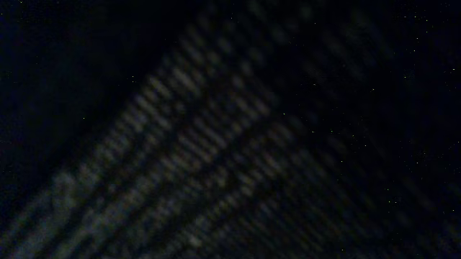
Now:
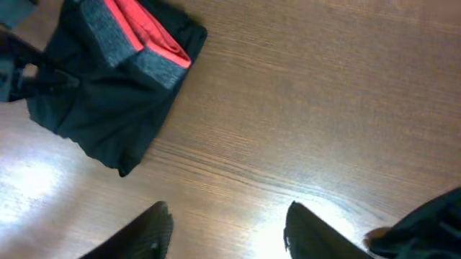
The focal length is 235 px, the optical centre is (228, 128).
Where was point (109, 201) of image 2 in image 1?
out of view
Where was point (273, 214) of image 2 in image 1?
out of view
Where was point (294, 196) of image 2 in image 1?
out of view
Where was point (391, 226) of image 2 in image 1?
out of view
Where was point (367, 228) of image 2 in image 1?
out of view
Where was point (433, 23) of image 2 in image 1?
out of view
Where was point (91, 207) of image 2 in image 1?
out of view
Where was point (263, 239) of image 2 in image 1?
out of view
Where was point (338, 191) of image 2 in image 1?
out of view
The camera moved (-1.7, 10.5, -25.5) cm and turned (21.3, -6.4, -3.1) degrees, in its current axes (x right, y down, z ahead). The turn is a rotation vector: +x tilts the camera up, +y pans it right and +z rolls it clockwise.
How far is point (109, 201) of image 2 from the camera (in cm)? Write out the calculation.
In image 1: out of view, so can't triangulate
Depth by eye: about 38.0 cm
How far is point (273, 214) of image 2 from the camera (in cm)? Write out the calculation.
In image 1: out of view, so can't triangulate
Depth by eye: about 36.1 cm
